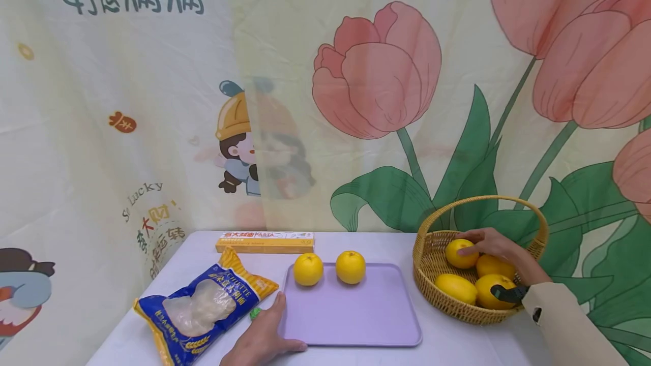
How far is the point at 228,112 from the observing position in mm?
593

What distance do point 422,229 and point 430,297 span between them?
0.591 ft

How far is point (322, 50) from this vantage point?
501 mm

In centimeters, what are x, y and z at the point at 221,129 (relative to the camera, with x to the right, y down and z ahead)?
(-27.0, -15.4, 61.2)

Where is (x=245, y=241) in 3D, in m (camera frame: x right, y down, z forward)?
(-0.235, 0.188, 0.692)

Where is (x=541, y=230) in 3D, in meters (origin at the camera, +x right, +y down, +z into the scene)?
(0.453, 0.110, 0.505)

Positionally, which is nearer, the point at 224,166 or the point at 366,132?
the point at 366,132

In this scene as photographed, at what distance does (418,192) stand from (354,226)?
235 mm

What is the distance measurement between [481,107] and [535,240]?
356 millimetres

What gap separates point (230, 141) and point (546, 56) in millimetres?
775

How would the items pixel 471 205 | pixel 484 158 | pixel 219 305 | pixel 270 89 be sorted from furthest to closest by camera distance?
pixel 471 205
pixel 484 158
pixel 270 89
pixel 219 305

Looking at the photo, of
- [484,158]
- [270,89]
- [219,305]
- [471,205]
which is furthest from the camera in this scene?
[471,205]

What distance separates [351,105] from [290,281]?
1.666 feet

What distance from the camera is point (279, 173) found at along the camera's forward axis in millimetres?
672

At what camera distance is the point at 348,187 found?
70.1 cm

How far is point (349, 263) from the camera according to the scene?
572mm

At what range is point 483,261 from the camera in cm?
58.5

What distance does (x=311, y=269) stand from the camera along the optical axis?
565 millimetres

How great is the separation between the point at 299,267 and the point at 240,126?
41.9 cm

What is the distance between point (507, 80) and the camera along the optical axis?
1.741ft

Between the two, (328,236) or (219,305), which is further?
(328,236)

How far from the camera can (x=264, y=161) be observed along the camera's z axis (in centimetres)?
66.3
